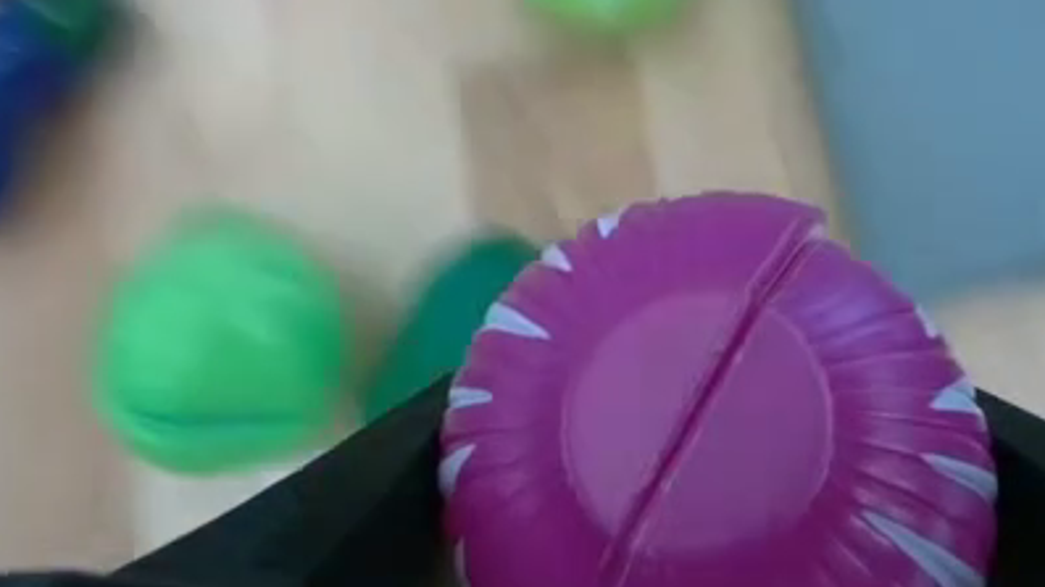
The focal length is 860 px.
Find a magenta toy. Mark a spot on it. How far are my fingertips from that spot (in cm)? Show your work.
Where the fingertips would meet: at (684, 408), depth ≈ 11.0 cm
Magenta toy: at (717, 472), depth ≈ 7.1 cm
Ahead = object depth − fingertip depth = 7.1 − 11.0 = -3.9 cm
Right of the fingertips ≈ -0.1 cm
Down from the fingertips ≈ -0.1 cm
Straight-line distance = √(ahead² + right² + down²) = √((-3.9)² + (-0.1)² + (-0.1)²) = 3.9 cm
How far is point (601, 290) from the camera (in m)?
0.08
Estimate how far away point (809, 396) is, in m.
0.07
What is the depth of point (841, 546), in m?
0.07
